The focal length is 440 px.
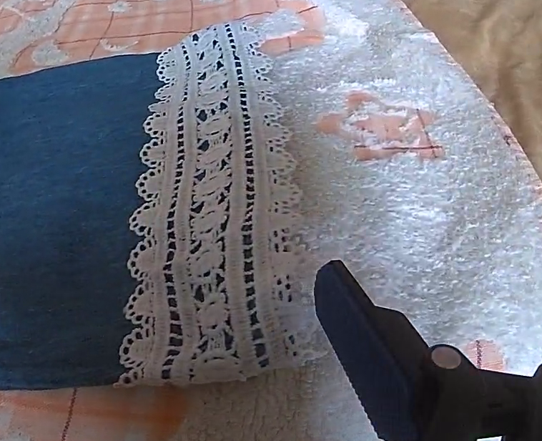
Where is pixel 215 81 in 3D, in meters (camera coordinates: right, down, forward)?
(-0.028, -0.072, 0.221)

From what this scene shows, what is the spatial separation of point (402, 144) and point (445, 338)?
0.10 m

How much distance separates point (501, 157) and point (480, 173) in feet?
0.06

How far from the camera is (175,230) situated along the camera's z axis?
169 mm

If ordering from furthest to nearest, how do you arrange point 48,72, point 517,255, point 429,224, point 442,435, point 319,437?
point 48,72 > point 429,224 > point 517,255 > point 319,437 > point 442,435

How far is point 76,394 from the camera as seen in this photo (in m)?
0.15

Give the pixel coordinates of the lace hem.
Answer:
[210,207]

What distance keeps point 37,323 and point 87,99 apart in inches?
5.77

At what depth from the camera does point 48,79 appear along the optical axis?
0.858ft

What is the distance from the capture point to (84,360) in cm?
14.3

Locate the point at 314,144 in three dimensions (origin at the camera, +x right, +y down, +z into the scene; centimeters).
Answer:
(2.2, -3.6, 21.6)

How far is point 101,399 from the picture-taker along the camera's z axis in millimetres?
148

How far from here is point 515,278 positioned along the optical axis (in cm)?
15.8

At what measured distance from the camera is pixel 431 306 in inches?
6.29

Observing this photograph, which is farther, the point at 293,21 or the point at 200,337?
the point at 293,21

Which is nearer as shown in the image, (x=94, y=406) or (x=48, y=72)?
(x=94, y=406)

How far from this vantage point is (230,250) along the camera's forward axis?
15.9 cm

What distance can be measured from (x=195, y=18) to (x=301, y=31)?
3.81 inches
